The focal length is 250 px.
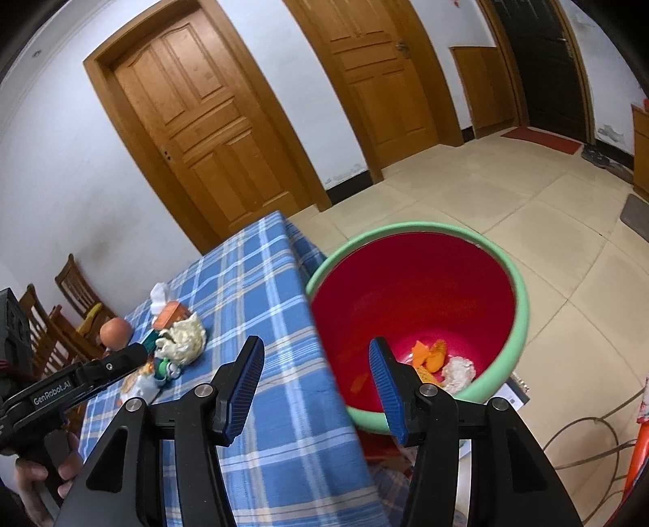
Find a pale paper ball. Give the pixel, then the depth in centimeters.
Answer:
[458,371], 32.1 centimeters

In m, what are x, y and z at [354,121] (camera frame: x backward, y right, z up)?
(-1.430, 0.237, 1.039)

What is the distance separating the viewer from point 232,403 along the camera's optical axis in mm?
71

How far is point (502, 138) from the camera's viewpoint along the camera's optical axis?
59.46 inches

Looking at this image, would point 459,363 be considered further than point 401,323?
No

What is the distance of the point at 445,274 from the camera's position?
30.9 centimetres

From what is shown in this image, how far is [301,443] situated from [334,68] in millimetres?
1791

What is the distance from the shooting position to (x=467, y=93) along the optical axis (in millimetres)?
1410

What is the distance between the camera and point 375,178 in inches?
66.52

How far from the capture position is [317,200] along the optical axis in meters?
1.683

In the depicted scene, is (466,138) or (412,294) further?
(466,138)

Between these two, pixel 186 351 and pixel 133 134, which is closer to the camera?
pixel 186 351

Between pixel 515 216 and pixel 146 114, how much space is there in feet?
7.660

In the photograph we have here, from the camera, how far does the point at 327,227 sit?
1545mm

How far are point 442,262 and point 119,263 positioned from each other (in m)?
2.037

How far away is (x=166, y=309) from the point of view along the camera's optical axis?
29.6 centimetres

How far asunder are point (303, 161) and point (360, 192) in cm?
46.4

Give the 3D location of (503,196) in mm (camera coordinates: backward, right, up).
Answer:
(-1036, 997, 442)
